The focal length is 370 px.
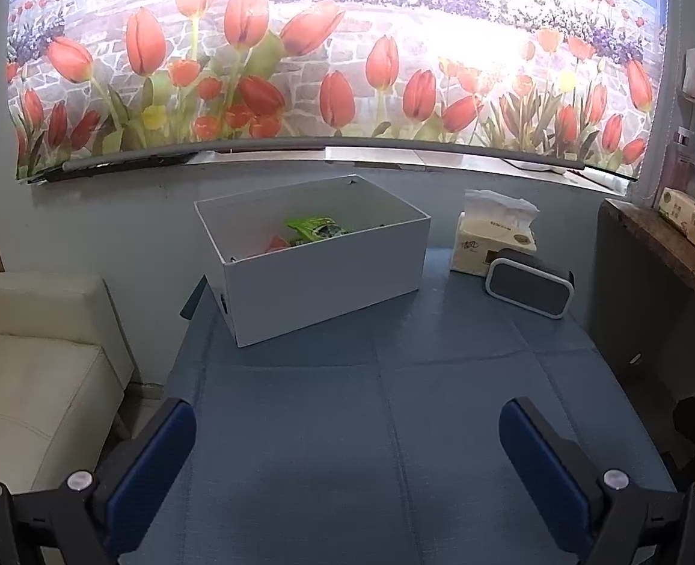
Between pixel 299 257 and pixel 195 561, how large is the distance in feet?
1.08

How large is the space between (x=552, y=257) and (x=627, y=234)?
0.862 feet

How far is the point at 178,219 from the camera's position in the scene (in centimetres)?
72.7

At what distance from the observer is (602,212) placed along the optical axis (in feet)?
2.44

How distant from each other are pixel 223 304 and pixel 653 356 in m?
1.56

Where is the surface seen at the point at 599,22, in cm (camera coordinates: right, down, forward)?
(51.0, -53.8, 48.0)

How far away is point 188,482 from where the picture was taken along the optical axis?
11.19 inches

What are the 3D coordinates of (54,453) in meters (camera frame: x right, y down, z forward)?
(-0.607, 0.346, 0.520)

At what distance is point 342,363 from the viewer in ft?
1.40

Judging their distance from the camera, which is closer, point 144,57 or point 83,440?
point 144,57

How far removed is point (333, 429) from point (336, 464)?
1.61 inches

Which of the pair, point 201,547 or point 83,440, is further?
point 83,440

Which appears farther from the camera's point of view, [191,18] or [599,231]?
[599,231]

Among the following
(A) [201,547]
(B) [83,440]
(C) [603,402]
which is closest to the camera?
(A) [201,547]

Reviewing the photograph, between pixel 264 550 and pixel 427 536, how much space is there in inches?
5.44

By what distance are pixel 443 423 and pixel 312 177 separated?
519 millimetres

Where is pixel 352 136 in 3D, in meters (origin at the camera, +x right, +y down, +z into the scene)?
(0.008, -0.258, 0.617)

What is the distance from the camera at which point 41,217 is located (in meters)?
0.68

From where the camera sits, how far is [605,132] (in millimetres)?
620

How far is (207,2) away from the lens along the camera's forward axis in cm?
46.5

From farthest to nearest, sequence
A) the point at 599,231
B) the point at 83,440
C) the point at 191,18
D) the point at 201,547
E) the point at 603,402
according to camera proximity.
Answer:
the point at 599,231
the point at 83,440
the point at 191,18
the point at 603,402
the point at 201,547

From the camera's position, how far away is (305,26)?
0.51 m

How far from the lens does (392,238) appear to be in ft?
1.57
